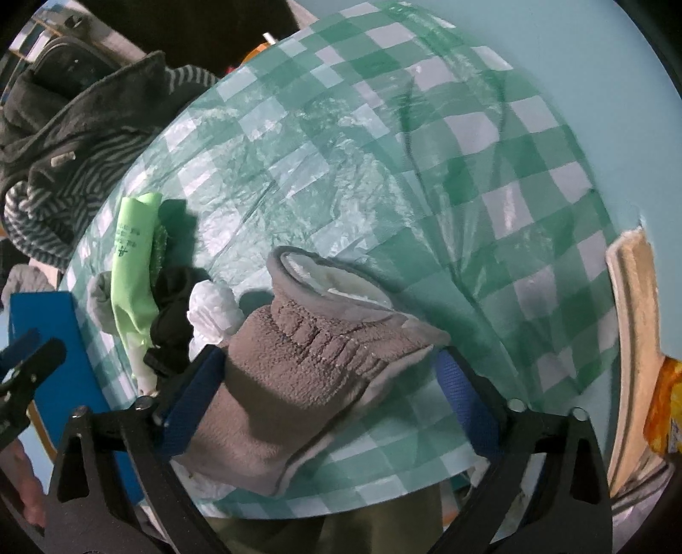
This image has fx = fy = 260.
### I need the depth offset of the checked desk seen at (383, 170) relative to the fuzzy taupe fleece sock seen at (294, 375), please.
A) 7 centimeters
B) 4 centimeters
B

### I need the depth offset of the surface at (368, 138) relative to the white wad seen at (212, 310), please.
A) 5 centimeters
B) 2 centimeters
C) 18 centimeters
D) 9 centimeters
B

### Please tell me the depth of the surface at (361, 206) as seen from the camera.
A) 15 centimeters
B) 30 centimeters
A

### Give me the range from the camera to the surface at (504, 92).
A) 13 centimeters
B) 25 centimeters
A

### How far into the scene is the surface at (481, 136), counting from the camera?
A) 6 centimeters
B) 14 centimeters
B

### i need the depth for the surface at (310, 212)
A) 35 centimeters
B) 16 centimeters
C) 74 centimeters
B

### Camera-to-surface at (414, 453) range?
A) 15 centimeters
B) 9 centimeters
A

### Quick check: how far is the fuzzy taupe fleece sock seen at (294, 375) from the checked desk seen at (383, 170)?
A) 36 centimeters
B) 13 centimeters
C) 21 centimeters
B

